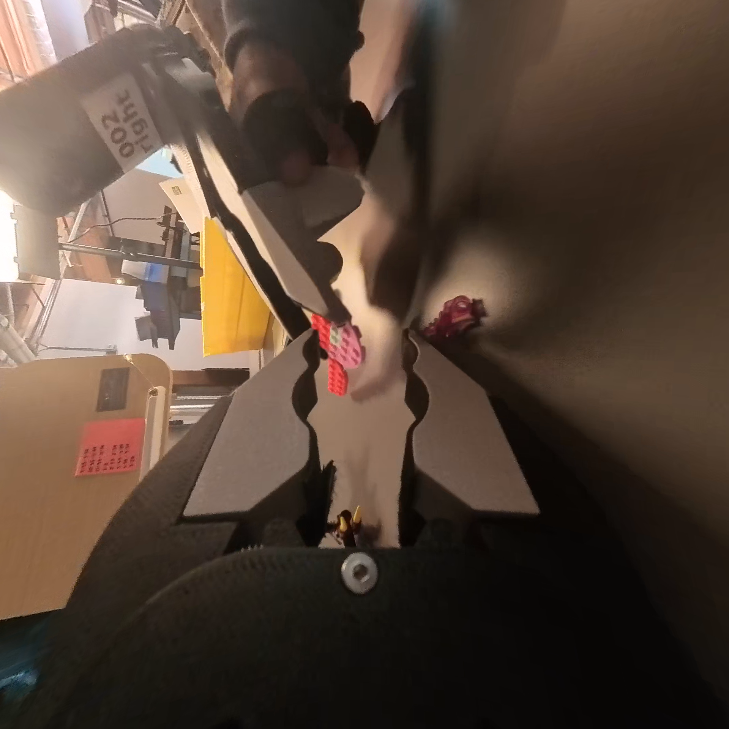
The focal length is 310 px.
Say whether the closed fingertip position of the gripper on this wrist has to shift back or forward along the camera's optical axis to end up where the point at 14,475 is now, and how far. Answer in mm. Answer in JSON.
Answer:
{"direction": "forward", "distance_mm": 268}

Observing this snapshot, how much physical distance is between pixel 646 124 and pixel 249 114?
0.475ft

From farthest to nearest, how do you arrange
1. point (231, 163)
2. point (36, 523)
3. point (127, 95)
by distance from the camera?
point (36, 523)
point (127, 95)
point (231, 163)

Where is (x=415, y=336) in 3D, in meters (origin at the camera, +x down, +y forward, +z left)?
(-0.012, 0.126, -0.021)

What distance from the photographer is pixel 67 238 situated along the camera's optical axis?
467.5 centimetres

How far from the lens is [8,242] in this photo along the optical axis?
0.730 metres

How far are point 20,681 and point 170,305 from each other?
498.6 cm

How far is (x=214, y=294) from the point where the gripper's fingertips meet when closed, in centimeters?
37.7

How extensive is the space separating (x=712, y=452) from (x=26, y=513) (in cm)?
65.0

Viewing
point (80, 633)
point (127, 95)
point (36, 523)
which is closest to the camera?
point (80, 633)

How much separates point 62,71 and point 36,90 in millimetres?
15

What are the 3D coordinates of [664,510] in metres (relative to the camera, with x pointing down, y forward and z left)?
(0.032, 0.067, -0.065)

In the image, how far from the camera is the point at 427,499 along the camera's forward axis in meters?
0.071

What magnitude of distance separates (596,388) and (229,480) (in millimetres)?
93

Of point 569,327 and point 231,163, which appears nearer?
point 569,327

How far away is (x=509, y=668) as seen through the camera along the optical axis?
0.041m

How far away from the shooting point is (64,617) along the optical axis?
0.048 m

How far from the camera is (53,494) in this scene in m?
0.419

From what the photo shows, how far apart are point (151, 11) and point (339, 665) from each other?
4.481 metres

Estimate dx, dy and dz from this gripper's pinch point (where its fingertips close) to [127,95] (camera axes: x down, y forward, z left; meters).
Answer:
(-0.120, 0.001, 0.119)

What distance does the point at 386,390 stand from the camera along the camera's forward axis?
17.2 cm

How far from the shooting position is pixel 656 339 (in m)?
0.069

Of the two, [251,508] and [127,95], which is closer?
[251,508]

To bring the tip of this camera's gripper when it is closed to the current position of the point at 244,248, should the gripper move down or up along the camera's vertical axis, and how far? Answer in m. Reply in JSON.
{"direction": "up", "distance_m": 0.053}

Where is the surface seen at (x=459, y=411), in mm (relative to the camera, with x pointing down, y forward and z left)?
(14, 88, -27)

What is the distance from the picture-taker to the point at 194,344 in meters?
4.738
